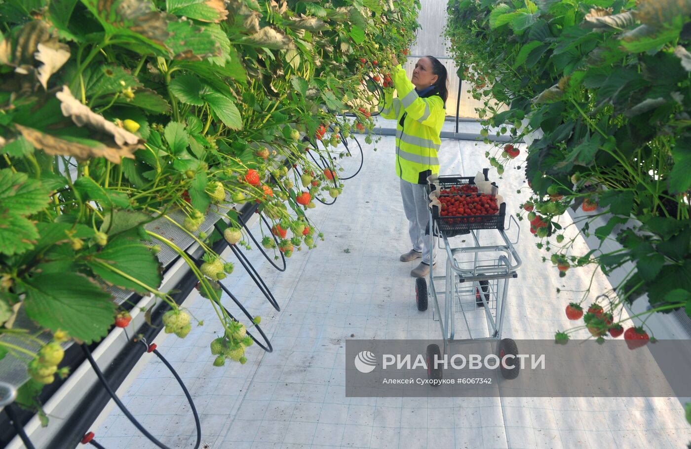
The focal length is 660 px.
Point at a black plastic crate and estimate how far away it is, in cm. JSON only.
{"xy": [466, 219], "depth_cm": 380.9}
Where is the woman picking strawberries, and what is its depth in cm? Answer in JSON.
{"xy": [416, 146], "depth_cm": 487.9}
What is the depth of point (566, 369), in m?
3.74
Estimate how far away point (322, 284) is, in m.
4.67
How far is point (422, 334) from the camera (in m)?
4.20
